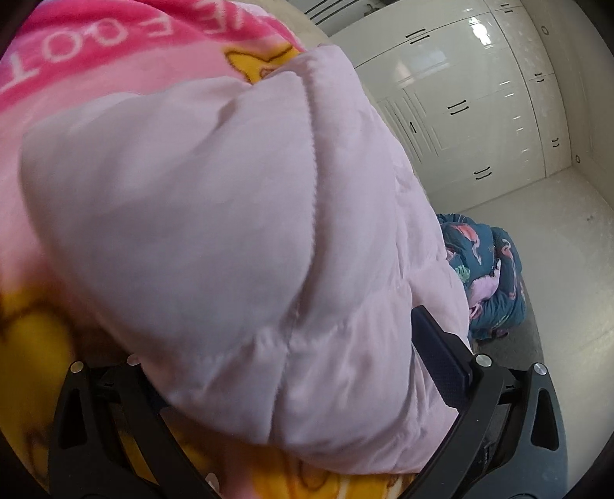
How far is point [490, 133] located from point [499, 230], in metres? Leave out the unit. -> 1.38
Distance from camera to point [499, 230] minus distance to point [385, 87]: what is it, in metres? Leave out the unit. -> -0.64
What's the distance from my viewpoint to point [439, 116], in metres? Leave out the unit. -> 1.81
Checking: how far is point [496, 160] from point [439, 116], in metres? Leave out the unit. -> 0.85
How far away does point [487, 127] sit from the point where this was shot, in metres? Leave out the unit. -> 1.68
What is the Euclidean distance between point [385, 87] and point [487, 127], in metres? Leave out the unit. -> 1.15
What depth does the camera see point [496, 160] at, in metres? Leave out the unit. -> 1.87
